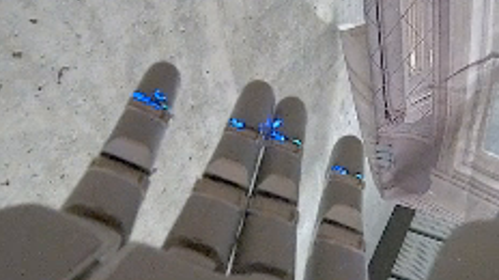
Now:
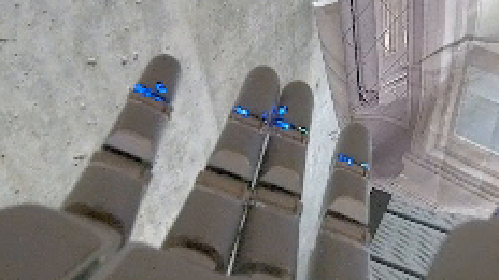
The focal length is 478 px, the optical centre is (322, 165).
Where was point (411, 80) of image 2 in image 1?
[437, 98]
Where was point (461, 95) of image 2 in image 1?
[488, 111]
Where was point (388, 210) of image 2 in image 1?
[412, 228]
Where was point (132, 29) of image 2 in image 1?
[176, 55]
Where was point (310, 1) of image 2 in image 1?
[336, 24]
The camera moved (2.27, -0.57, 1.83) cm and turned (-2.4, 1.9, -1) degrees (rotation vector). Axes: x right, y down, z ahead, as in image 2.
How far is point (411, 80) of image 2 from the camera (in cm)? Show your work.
Same point in image 1: (437, 98)
Lens distortion: small, but non-square pixels can throw off triangulation
Depth ~ 77.2 cm
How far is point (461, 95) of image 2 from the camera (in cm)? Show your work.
Same point in image 1: (488, 111)
Lens distortion: small, but non-square pixels can throw off triangulation
Depth ~ 72.2 cm
